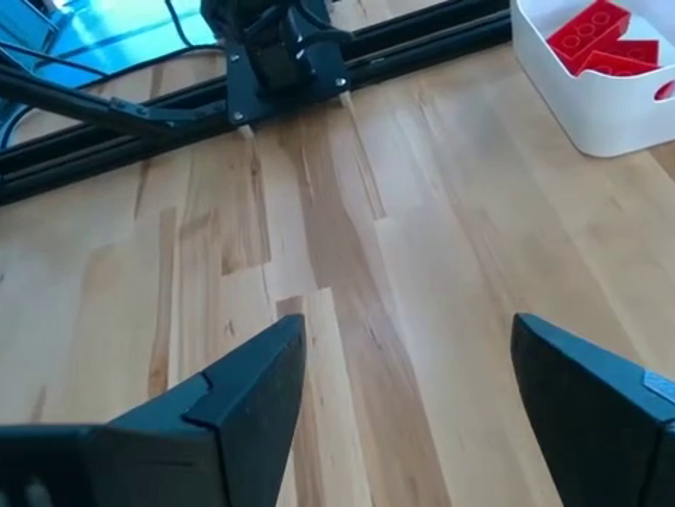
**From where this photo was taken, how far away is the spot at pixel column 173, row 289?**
I'd estimate 39.5 centimetres.

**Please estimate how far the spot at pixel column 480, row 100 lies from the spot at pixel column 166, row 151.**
Roughly 33.3 centimetres in a straight line.

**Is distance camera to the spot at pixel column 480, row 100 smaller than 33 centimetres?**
Nope.

